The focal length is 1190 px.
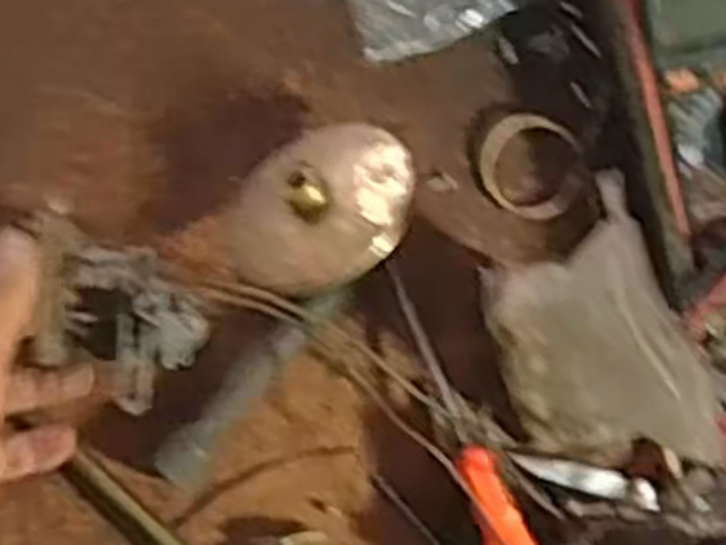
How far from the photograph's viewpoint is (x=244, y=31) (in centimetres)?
60.0

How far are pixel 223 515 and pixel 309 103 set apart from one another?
0.21 metres

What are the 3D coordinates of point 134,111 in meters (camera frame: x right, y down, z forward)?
(-0.115, -0.081, 0.588)

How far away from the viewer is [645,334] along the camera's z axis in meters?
0.47

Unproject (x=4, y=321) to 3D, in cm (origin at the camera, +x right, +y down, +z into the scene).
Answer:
(-13.6, 1.8, 44.6)

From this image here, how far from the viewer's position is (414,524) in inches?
23.09

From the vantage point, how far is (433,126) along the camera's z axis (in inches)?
23.92

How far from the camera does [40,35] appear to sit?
58.3cm

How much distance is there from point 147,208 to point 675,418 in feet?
0.89

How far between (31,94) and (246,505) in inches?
9.04

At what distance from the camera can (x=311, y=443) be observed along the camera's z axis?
59.0 cm

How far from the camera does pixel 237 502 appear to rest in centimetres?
58.3

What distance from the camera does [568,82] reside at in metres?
0.62

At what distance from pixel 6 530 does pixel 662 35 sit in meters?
0.40

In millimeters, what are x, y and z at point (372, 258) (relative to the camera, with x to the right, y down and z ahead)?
(4, -7, 531)

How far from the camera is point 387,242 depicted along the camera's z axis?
1.749 feet

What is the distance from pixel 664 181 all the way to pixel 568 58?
0.09 m
